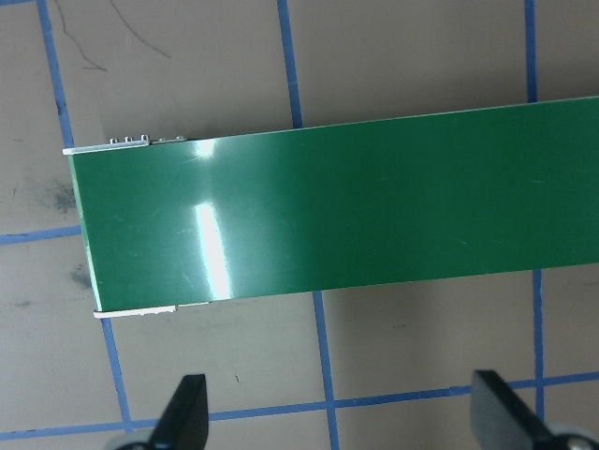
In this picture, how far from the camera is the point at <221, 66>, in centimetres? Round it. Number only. 44
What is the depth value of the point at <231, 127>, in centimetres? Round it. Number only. 45
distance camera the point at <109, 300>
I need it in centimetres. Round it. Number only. 42
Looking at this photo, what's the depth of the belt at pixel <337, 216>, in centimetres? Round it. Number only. 40
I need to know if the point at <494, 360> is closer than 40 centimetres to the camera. no
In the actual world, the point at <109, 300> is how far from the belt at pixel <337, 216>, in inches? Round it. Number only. 9
